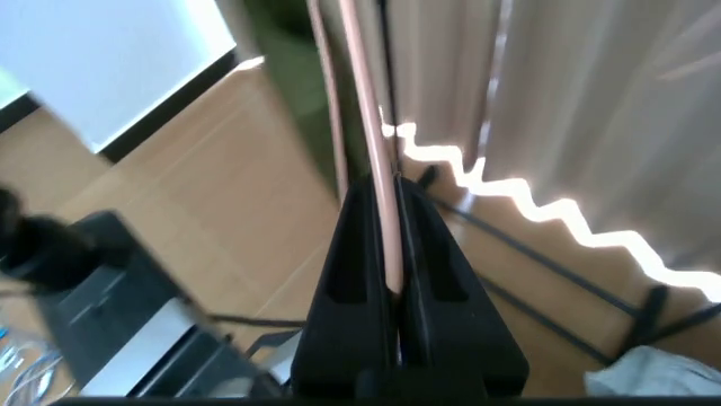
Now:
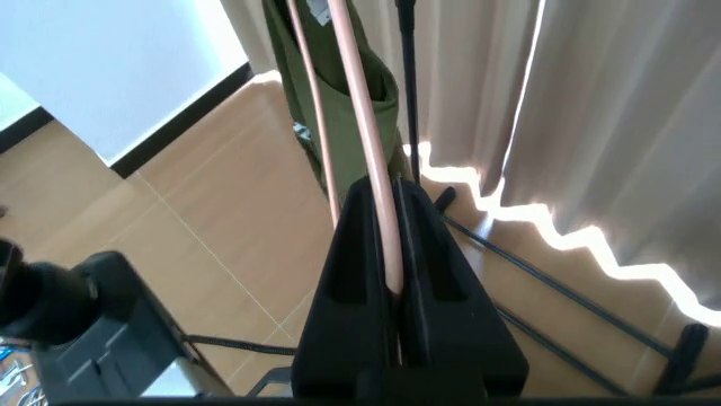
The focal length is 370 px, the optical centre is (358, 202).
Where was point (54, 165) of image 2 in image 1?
[41, 153]
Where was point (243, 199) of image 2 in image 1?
[232, 181]
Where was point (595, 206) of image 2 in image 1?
[567, 180]
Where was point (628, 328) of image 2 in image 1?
[598, 292]
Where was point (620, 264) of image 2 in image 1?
[592, 232]
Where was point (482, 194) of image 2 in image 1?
[464, 171]
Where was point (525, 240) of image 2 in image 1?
[504, 214]
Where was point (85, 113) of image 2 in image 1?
[71, 98]
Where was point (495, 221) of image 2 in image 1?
[475, 196]
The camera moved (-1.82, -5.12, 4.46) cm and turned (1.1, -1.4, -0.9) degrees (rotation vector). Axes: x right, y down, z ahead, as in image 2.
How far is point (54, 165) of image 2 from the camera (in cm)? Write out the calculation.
Match in image 1: (41, 153)
Lens distortion: small
Without the rotation = (41, 153) rotated by (-1.1, 1.4, 0.9) degrees = (58, 156)
Shift in y = 156 - 165 = -9 px, too small to triangulate
Estimated depth: about 194.1 cm
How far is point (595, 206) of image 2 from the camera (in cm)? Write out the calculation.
Match in image 1: (567, 180)
Lens distortion: small
Without the rotation = (567, 180) rotated by (-1.1, 1.4, 0.9) degrees = (579, 190)
Shift in x = 579 - 595 = -16 px
Pixels from centre = 579 - 358 = 221 px
Depth = (focal length * move right - pixels from centre * move ahead) / shift = (370 * (-1.82) - 221 * 4.46) / (-16) = (-673.4 - 985.66) / (-16) = -1659.06 / (-16) = 103.7 cm
